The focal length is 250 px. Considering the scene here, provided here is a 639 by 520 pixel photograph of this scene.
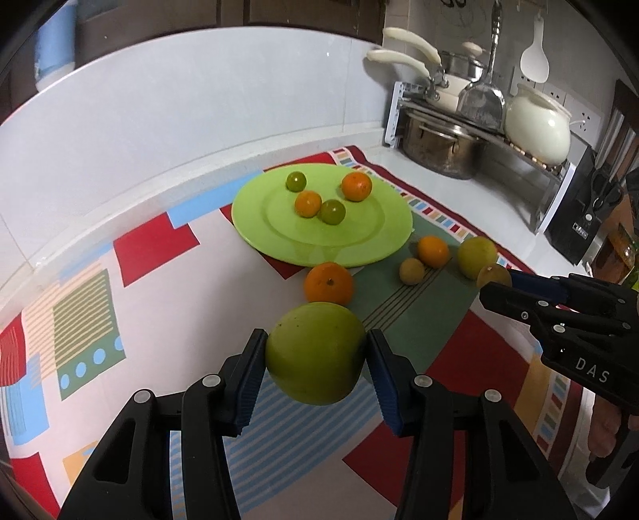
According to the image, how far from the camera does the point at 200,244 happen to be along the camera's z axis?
10.24 inches

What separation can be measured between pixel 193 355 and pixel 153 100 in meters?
0.288

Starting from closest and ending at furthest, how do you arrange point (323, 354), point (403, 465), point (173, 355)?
point (323, 354) < point (403, 465) < point (173, 355)

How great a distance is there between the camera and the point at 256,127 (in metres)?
0.318

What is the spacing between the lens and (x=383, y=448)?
0.442ft

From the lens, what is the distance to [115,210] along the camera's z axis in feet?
0.764

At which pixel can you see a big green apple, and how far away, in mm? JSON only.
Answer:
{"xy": [316, 353], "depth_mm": 90}

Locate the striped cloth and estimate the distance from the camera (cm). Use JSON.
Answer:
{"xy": [160, 304], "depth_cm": 20.2}

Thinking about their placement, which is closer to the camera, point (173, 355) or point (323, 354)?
point (323, 354)

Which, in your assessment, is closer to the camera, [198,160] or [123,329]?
[123,329]

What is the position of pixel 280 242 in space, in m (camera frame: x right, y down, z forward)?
(-0.037, -0.030, 0.247)

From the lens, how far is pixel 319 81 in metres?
0.323

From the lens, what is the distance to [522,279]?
0.132 metres

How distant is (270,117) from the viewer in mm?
319

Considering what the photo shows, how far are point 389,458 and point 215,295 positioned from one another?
20.1 centimetres

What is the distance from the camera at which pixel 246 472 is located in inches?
4.67

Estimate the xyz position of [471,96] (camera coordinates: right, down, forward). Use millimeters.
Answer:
(289, -326, 302)

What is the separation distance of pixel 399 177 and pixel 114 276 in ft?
1.530

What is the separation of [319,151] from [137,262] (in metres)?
0.347
